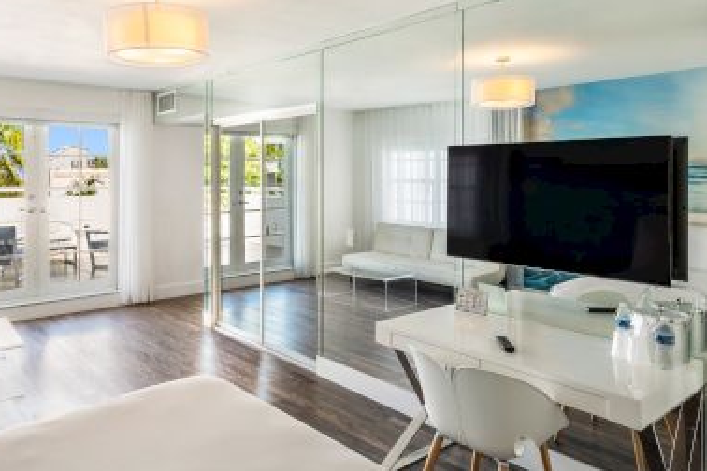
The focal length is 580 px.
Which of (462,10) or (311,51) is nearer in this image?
(462,10)

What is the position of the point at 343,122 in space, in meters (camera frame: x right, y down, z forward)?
(-0.08, -0.78, 4.08)

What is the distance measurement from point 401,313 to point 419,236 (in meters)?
0.47

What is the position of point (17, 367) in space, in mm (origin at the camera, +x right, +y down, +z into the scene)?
(-2577, 1012, 4175)

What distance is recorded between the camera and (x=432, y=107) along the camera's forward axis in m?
3.35

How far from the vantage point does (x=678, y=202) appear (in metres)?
2.38

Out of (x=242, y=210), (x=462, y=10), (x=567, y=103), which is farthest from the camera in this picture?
(x=242, y=210)

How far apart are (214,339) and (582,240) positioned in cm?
353

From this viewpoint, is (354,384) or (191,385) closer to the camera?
(191,385)

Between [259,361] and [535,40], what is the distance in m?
3.04

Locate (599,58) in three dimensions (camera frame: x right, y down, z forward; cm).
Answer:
(104, -75, 264)

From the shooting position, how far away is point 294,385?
13.2 feet

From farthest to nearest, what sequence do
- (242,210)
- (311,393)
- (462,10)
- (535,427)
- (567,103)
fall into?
1. (242,210)
2. (311,393)
3. (462,10)
4. (567,103)
5. (535,427)

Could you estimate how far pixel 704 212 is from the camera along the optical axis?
7.71ft

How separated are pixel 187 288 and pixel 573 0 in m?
5.36

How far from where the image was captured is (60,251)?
6.04m

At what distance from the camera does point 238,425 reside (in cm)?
193

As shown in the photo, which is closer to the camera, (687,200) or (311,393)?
(687,200)

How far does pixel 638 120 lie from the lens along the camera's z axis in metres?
2.48

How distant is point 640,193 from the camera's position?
8.04ft

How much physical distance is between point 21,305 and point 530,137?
17.1 ft

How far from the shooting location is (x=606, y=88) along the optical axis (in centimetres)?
257

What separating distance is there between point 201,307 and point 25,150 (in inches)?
96.1
